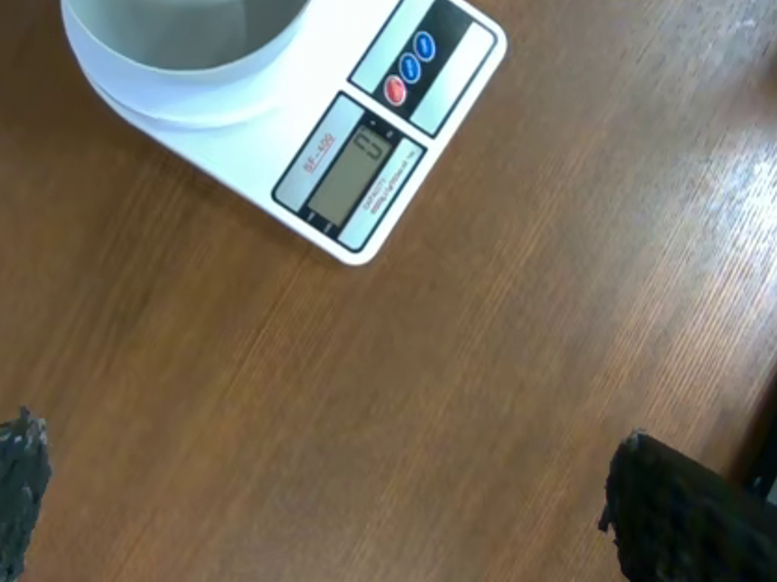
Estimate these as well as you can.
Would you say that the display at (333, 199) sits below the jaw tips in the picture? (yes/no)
No.
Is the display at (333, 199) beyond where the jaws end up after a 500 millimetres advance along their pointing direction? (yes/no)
No.
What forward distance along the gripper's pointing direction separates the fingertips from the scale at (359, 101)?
24.8 centimetres.
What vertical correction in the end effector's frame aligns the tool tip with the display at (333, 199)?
4.3 centimetres down.
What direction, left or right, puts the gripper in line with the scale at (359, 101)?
Right.
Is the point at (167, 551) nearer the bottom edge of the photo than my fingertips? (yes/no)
Yes.
